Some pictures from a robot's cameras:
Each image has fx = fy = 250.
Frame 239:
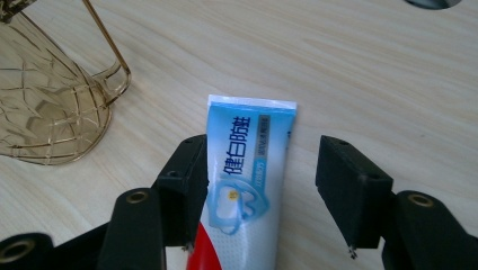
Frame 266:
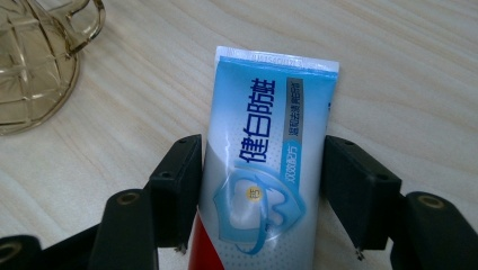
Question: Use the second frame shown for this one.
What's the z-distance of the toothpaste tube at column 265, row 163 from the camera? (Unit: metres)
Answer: 0.093 m

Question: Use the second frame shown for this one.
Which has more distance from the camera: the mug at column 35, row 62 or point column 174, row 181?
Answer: The mug at column 35, row 62

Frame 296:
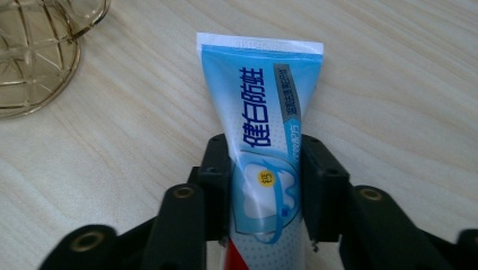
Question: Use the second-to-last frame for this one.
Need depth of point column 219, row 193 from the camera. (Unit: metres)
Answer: 0.082 m

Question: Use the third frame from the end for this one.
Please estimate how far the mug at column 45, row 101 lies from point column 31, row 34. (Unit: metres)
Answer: 0.034 m

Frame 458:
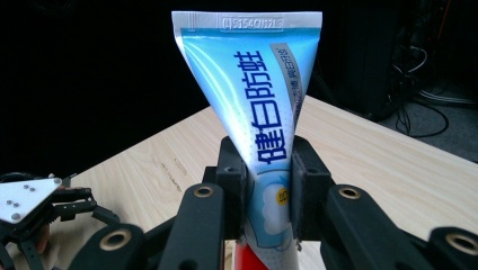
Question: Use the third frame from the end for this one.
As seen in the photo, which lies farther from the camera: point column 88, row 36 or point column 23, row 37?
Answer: Point column 88, row 36

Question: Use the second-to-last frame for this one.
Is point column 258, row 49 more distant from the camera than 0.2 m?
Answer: Nope

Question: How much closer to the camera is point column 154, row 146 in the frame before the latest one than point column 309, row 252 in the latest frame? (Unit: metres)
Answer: 0.163 m

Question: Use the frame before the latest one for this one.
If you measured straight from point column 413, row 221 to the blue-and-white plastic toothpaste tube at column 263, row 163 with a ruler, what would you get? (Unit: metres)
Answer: 0.085 m

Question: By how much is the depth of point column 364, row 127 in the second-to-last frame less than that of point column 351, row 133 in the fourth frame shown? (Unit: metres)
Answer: 0.297 m

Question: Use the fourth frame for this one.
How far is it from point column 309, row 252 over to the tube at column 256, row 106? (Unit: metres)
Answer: 0.256 m

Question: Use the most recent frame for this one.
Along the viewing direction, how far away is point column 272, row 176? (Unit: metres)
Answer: 0.083 m

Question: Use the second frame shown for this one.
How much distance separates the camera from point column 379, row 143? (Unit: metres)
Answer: 0.111 m

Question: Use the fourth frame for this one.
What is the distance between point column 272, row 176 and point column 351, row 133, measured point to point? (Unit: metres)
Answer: 0.384 m

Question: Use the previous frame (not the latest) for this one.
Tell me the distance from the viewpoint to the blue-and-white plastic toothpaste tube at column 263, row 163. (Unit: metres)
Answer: 0.078 m

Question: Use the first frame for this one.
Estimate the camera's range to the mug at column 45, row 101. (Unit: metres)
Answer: 0.132 m

